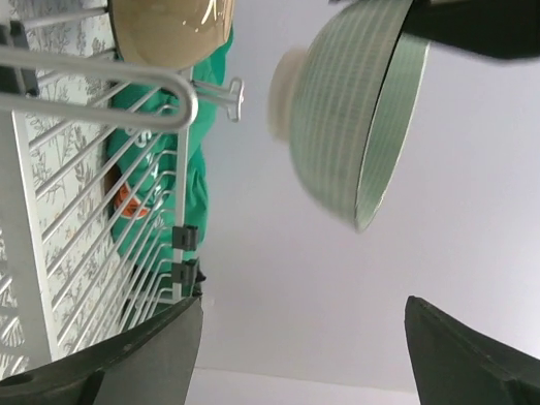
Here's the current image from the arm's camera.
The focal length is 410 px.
Exercise: find the lateral displacement from the fingertips to the green-dashed bowl at pixel (343, 93). Reply in plain English.
The left/right displacement of the green-dashed bowl at pixel (343, 93) relative to the tool tip is 0.6 inches to the right.

How far must the jaws travel forward to reach the level of the green-dashed bowl at pixel (343, 93)? Reply in plain English.
The axial distance from the jaws to the green-dashed bowl at pixel (343, 93) is 2.3 inches.

